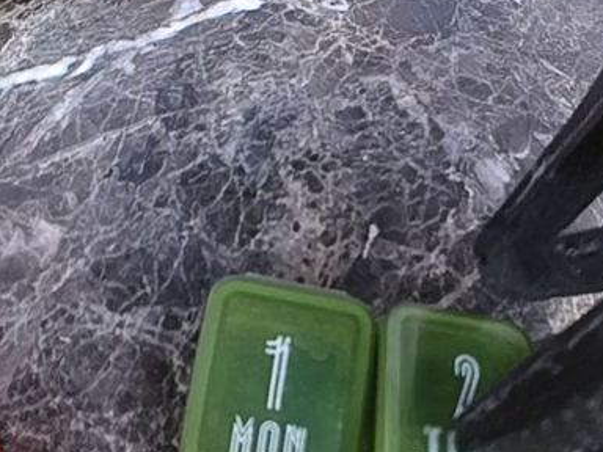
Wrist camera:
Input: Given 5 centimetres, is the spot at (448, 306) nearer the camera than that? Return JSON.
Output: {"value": false}
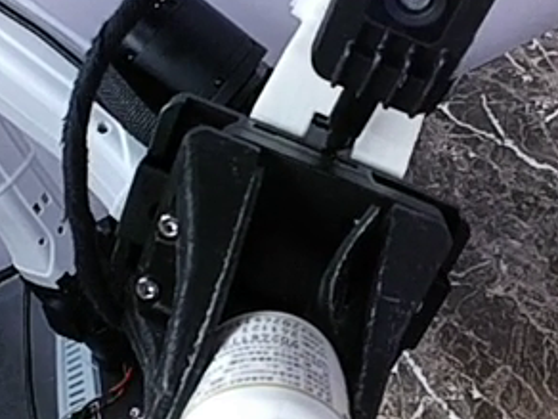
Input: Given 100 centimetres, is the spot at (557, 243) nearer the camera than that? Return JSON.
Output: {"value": true}
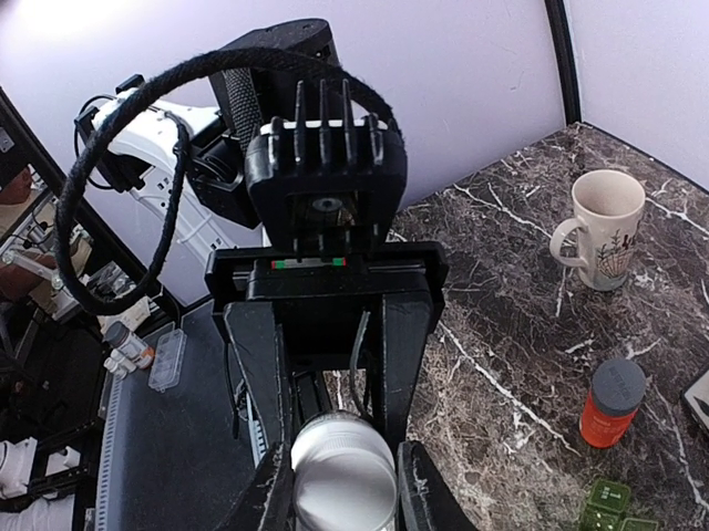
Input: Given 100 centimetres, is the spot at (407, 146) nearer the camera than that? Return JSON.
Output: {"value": true}
